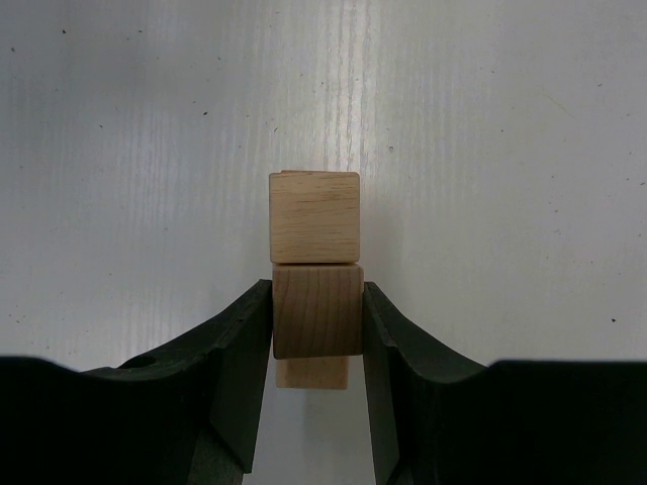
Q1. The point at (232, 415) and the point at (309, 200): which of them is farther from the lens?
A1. point at (309, 200)

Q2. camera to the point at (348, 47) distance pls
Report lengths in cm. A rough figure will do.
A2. 17

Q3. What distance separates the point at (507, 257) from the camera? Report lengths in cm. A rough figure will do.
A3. 17

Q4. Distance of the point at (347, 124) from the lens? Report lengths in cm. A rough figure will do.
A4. 17

